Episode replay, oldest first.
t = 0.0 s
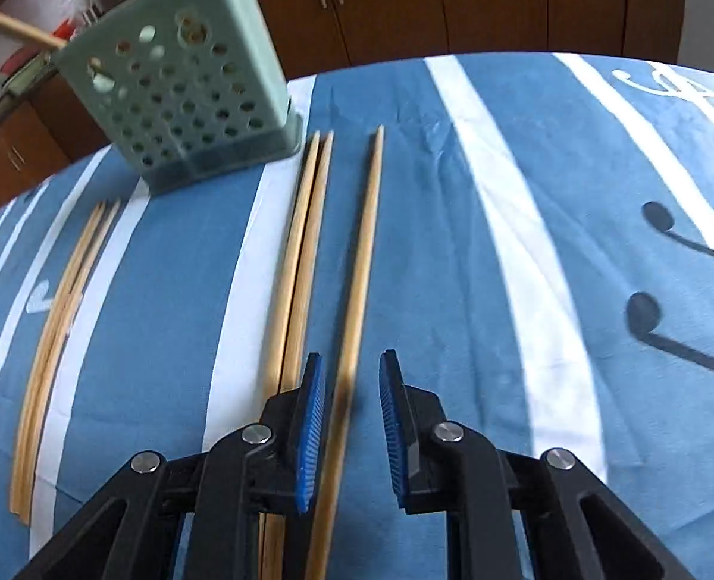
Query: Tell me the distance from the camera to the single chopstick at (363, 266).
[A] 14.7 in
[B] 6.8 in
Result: B
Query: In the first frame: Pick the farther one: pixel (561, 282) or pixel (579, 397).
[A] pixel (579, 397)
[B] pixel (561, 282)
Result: B
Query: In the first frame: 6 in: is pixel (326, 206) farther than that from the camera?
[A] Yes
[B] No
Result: A
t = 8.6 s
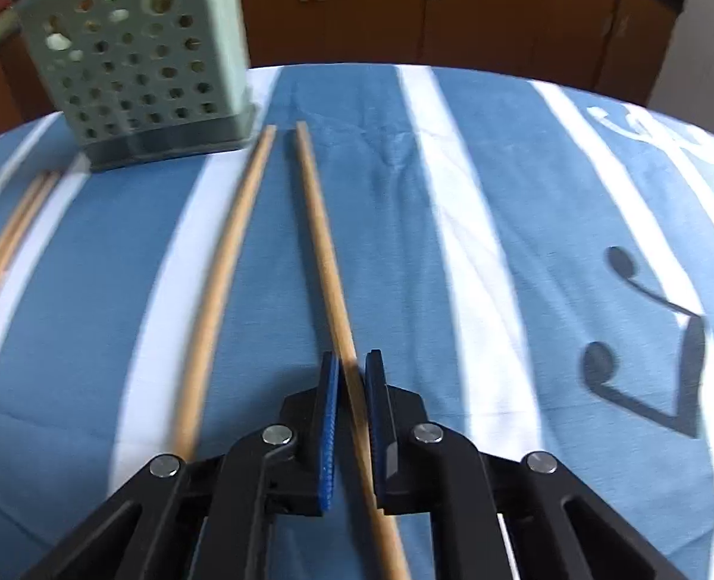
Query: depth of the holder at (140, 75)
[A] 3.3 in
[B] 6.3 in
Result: B
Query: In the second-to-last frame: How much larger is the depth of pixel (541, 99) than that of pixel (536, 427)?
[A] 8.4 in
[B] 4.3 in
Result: B
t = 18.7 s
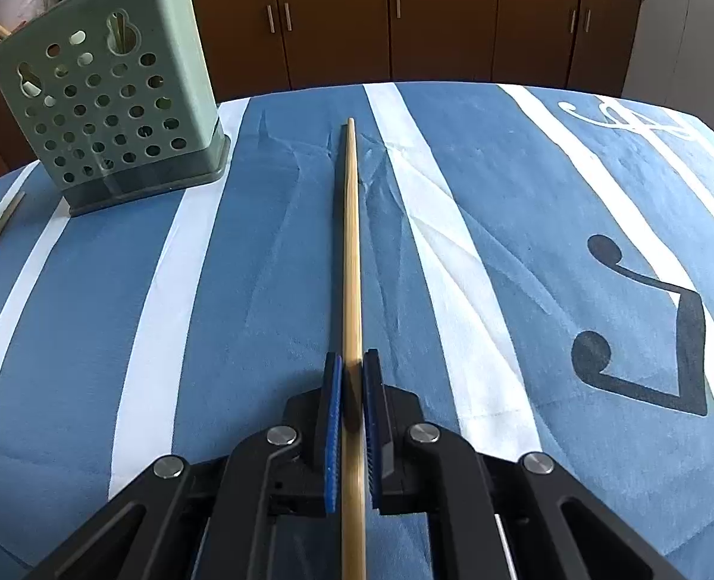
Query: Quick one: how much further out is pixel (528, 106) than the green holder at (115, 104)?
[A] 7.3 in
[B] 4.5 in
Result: B
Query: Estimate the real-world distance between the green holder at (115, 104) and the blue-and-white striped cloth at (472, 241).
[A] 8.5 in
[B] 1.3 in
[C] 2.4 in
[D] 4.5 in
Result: A
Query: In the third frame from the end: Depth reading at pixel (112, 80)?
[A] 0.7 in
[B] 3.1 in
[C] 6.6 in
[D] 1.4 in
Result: C
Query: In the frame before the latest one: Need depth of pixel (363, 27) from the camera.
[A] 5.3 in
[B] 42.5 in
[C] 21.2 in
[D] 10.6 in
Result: B
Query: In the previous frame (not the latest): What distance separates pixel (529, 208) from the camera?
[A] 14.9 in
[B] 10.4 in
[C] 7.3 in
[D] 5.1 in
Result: C
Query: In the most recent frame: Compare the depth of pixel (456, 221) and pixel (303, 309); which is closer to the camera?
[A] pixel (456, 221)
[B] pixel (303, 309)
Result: B
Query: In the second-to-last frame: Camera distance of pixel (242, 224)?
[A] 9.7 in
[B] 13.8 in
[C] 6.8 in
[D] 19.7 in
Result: C
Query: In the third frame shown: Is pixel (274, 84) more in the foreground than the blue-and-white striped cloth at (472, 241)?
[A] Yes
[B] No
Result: B
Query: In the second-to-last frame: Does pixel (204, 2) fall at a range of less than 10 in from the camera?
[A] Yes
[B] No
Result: A
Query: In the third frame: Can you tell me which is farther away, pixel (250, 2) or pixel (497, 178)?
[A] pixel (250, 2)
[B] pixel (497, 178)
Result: A
